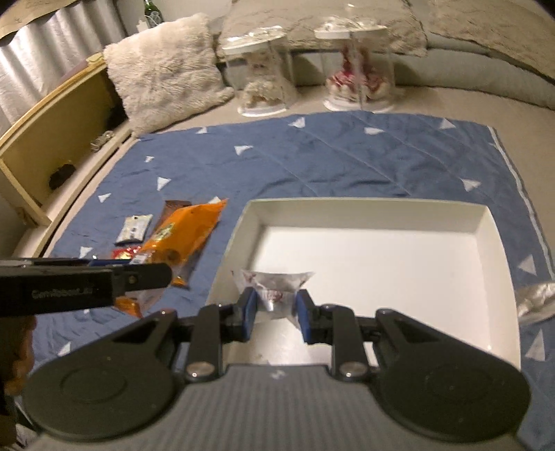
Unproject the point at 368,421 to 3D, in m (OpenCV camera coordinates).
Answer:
(0.018, 0.037, 0.039)

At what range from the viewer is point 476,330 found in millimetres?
209

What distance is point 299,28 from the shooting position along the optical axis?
24.23 inches

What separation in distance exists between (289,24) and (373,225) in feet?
2.37

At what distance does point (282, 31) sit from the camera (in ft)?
1.76

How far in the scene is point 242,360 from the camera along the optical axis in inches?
10.33

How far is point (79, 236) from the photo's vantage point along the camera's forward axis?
45.3cm

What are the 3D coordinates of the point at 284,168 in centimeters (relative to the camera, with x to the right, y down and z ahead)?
(1.2, -12.0, 44.8)

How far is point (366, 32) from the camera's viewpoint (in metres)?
0.41

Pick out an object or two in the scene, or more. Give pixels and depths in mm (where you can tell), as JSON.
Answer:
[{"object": "crumpled silver wrapper", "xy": [536, 300]}, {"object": "orange bar", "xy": [184, 236], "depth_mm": 191}, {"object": "small clear snack packet", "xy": [274, 286]}]

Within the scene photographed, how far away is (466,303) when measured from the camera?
0.23 metres

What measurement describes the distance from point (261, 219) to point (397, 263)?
194mm

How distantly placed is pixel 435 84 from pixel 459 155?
0.44 metres

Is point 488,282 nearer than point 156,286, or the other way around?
point 156,286

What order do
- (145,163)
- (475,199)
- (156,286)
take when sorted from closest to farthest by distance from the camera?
(156,286) < (475,199) < (145,163)

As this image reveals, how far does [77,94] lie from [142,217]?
2.537 ft

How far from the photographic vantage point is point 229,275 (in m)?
0.30

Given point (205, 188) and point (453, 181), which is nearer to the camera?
point (453, 181)
